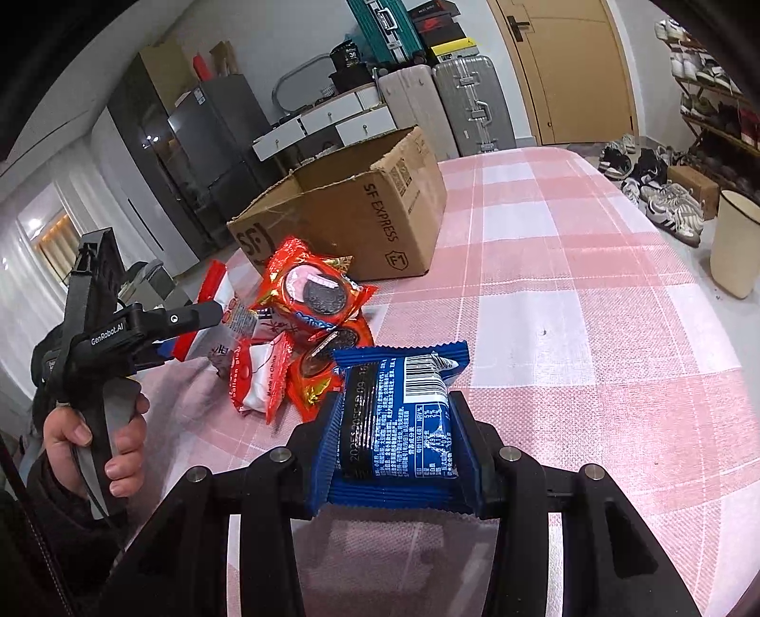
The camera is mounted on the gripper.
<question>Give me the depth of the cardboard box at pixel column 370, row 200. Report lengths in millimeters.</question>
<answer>232 millimeters</answer>
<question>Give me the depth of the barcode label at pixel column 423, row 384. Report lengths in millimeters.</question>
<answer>115 millimeters</answer>
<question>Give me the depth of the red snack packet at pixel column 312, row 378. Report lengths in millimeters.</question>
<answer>195 millimeters</answer>
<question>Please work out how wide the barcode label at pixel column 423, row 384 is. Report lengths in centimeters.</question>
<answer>1.6 centimeters</answer>
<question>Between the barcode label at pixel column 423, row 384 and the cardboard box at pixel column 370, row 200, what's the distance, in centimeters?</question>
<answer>17.9 centimeters</answer>
